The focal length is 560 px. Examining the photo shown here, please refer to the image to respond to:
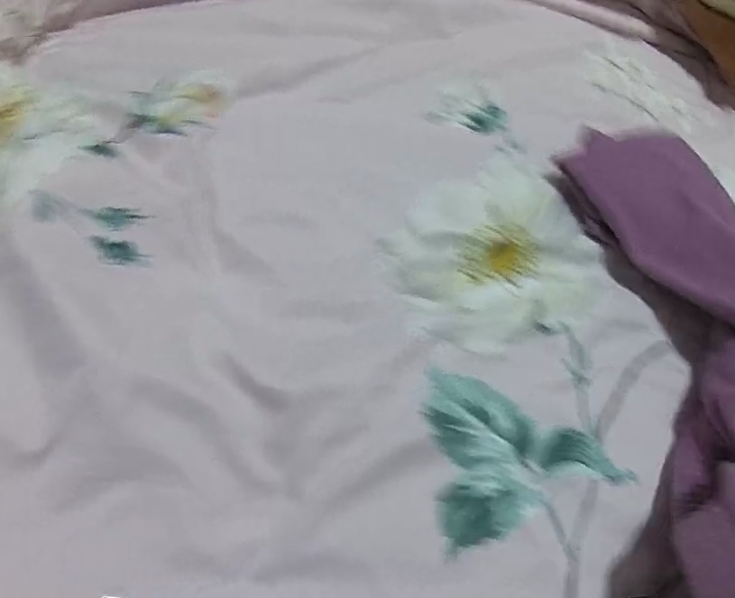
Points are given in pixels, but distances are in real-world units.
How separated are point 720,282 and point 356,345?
0.24 m

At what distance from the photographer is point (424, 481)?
27.6 cm

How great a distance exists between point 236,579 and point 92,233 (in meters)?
0.23

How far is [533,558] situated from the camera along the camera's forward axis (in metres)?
0.26

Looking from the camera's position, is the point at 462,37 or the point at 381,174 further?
the point at 462,37

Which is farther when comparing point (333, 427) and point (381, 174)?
point (381, 174)

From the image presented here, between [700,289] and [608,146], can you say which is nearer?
[700,289]

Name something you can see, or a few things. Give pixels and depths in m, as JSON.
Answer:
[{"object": "pink floral bedsheet", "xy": [222, 325], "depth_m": 0.312}]

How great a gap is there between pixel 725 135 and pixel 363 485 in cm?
47.6

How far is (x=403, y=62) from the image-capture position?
43.6 cm

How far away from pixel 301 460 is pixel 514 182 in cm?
23.9

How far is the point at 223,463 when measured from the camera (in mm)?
275

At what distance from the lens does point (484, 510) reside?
272mm

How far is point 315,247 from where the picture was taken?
0.34 m

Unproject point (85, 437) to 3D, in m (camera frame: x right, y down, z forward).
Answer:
(-0.155, 0.067, 0.270)

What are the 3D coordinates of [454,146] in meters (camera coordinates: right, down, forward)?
(0.061, -0.114, 0.397)

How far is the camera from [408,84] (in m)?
0.43

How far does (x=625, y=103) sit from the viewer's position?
439mm
